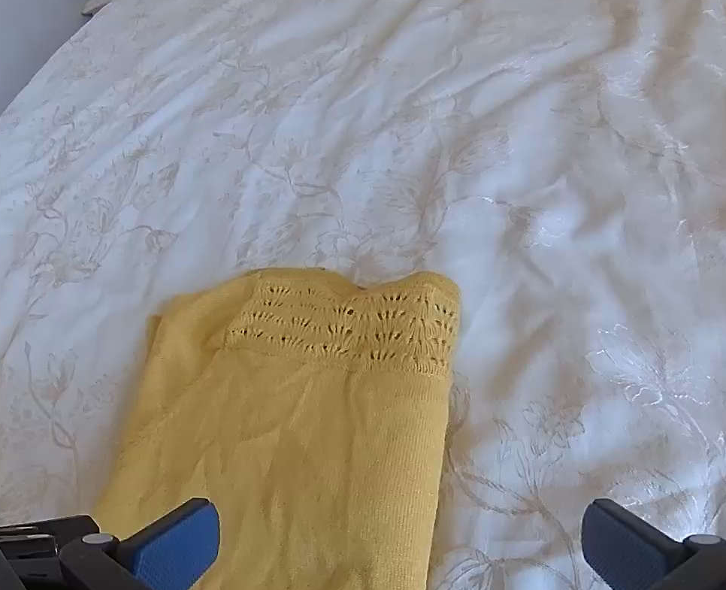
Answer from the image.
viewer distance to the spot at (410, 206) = 0.41m.
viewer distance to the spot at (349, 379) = 0.30m.
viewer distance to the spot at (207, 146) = 0.53m.
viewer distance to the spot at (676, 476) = 0.23m.
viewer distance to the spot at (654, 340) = 0.29m.
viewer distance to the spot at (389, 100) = 0.49m.
